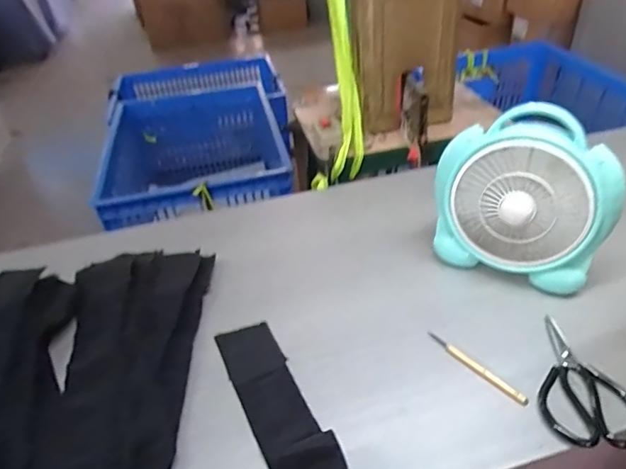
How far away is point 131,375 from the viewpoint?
0.564 meters

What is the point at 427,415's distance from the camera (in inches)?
21.66

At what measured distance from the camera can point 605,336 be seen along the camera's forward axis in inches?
23.47

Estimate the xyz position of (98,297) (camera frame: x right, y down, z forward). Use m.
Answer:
(-0.316, 0.093, 0.699)

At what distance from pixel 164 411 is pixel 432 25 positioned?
0.866 meters

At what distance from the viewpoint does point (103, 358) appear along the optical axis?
60.9cm

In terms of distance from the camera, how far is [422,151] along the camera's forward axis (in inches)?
40.52

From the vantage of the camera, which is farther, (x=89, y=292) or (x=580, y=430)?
(x=89, y=292)

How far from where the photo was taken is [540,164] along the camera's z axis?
0.722m

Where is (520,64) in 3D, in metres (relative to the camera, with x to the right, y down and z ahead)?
(0.855, -0.698, 1.881)

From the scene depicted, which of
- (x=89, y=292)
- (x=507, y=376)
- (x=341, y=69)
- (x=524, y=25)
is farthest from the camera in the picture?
(x=524, y=25)

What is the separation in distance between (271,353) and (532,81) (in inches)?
71.43

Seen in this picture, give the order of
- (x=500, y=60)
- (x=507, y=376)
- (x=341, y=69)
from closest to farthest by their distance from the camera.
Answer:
1. (x=507, y=376)
2. (x=341, y=69)
3. (x=500, y=60)

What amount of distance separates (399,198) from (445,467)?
471mm

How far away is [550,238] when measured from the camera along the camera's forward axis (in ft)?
2.236

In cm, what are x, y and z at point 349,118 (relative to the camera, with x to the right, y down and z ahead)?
(8.1, -25.2, 100.9)

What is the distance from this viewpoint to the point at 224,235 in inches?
31.53

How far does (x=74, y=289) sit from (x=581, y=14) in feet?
7.504

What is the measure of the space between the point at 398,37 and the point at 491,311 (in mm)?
603

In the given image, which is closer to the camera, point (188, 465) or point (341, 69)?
point (188, 465)

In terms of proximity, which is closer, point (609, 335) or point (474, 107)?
point (609, 335)

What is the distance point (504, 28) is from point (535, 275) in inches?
87.25

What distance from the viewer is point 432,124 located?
1.022m
